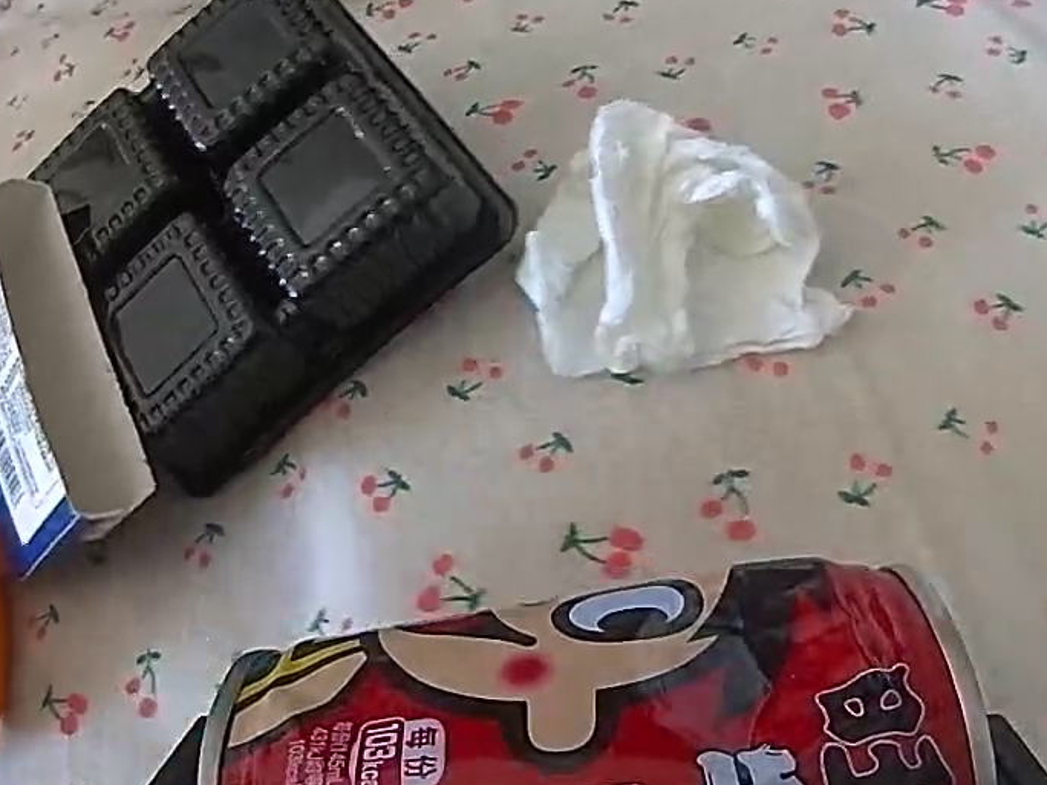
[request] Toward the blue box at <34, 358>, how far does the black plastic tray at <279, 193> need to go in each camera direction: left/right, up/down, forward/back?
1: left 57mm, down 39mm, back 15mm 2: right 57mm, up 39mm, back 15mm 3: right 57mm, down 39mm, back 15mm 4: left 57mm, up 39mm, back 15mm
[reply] 1
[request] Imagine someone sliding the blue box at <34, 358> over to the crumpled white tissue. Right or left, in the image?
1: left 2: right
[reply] 2
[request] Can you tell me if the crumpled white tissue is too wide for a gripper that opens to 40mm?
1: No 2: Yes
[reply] 2
